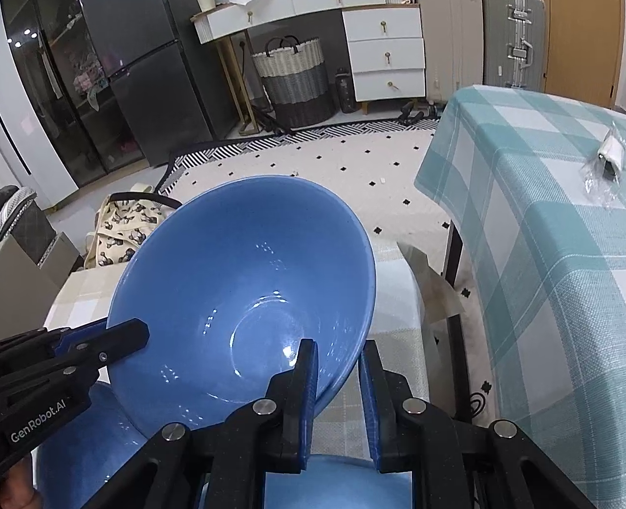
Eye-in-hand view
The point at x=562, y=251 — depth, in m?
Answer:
Looks like 0.157m.
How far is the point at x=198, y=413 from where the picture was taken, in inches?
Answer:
It's about 6.0in away.
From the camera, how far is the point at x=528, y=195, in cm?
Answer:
The camera is 20.2cm from the point at x=528, y=195.
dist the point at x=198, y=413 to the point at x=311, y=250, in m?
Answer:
Just about 0.126m.
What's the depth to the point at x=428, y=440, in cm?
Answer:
It's roughly 5.8cm from the lens.
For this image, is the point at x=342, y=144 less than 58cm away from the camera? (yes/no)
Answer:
no
